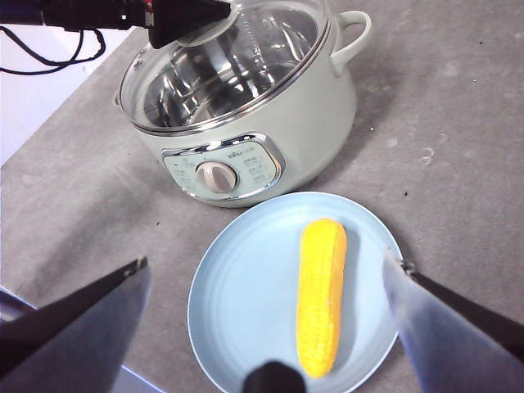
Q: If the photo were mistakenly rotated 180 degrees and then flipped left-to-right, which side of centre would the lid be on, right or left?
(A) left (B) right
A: (A)
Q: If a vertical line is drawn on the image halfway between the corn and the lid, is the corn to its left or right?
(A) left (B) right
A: (B)
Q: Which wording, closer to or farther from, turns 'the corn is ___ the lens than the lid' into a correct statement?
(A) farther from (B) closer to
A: (B)
